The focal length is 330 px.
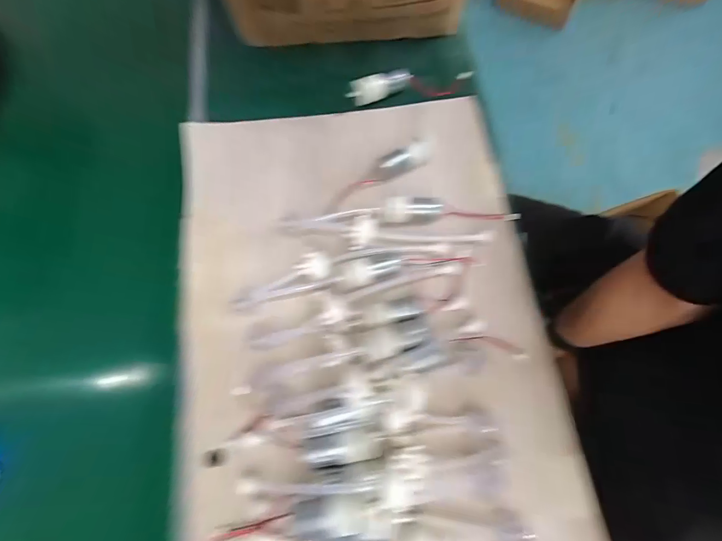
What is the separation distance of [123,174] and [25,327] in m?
0.311

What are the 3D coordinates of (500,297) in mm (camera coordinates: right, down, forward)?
(137, 26, 321)

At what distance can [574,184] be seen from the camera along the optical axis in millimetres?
1328

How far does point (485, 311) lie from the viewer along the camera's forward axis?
1.034 ft

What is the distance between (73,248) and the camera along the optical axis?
23.70 inches

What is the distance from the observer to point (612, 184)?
1299 millimetres

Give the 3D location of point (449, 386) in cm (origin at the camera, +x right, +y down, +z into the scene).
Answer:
(7.8, 10.1, 28.6)

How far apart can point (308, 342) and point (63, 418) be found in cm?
53.1

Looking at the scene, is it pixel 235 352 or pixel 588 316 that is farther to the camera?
pixel 588 316

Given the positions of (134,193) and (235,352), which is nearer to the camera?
(235,352)

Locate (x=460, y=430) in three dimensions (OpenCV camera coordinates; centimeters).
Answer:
(8.4, 13.5, 27.6)

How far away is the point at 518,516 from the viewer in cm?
26.4

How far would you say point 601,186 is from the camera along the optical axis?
131.0 centimetres

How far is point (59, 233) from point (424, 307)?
67.3 centimetres

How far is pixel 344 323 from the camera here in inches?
11.38

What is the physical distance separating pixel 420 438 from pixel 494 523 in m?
0.084

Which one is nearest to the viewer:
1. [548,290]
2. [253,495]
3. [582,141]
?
[253,495]

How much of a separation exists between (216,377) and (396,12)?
423 millimetres

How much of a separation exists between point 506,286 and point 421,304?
0.088 m

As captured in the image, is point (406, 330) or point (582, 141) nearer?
point (406, 330)

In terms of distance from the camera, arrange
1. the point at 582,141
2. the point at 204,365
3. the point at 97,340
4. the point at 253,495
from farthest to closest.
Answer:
the point at 582,141 → the point at 97,340 → the point at 204,365 → the point at 253,495

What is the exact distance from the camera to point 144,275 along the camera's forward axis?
0.653m

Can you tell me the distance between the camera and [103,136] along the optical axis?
0.592 meters
